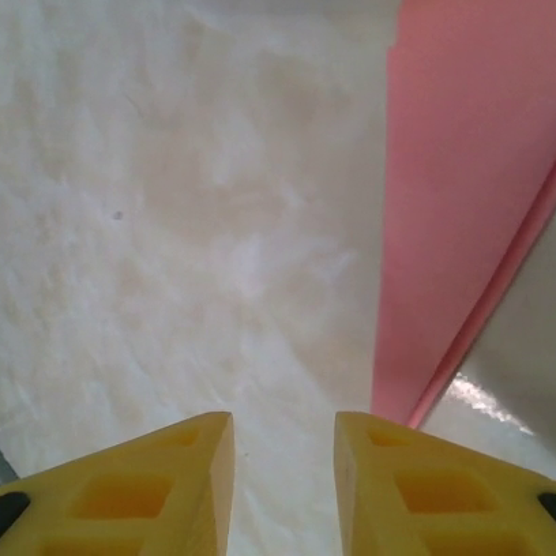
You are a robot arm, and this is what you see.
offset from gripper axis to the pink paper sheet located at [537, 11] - Right by 42 mm and up by 67 mm
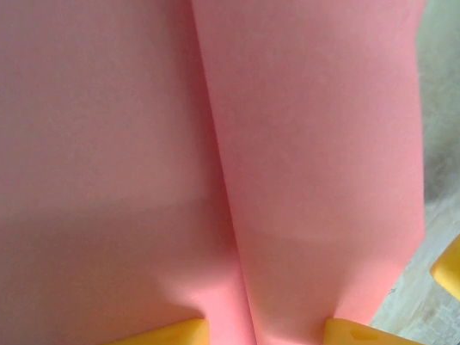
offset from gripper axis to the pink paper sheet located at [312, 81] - Right by 10 mm and up by 65 mm
